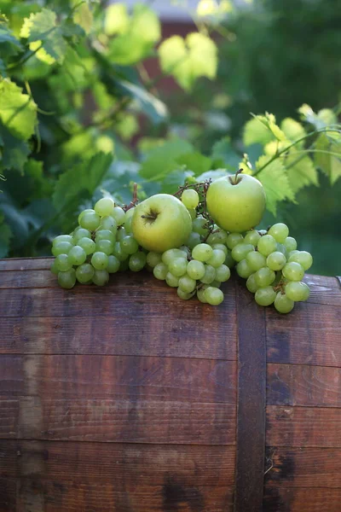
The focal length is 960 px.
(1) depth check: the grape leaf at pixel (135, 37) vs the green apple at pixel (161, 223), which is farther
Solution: The grape leaf
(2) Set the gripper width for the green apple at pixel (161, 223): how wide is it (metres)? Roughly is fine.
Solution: 0.07 metres
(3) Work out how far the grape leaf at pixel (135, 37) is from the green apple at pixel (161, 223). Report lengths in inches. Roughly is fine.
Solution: 40 inches
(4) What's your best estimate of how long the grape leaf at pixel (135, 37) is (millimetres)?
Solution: 129 millimetres
